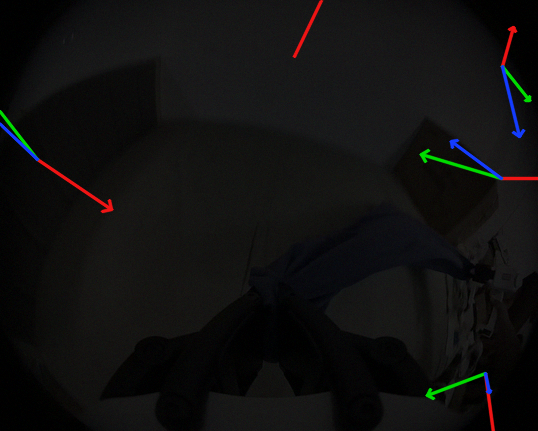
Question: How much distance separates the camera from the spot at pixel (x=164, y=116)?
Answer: 63.8 cm

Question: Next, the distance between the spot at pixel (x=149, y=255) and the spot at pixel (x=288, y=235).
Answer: 27.8 cm

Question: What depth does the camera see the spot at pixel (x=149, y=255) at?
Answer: 23.1 cm

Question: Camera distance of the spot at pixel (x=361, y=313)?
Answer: 24.6 cm

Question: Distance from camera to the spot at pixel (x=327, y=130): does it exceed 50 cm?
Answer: yes

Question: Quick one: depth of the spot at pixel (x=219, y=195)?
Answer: 35.9 cm

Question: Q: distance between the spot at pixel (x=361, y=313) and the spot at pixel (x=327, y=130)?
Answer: 81.3 cm

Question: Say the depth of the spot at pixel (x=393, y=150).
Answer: 76.4 cm

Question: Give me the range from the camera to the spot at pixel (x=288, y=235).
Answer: 33.0 cm

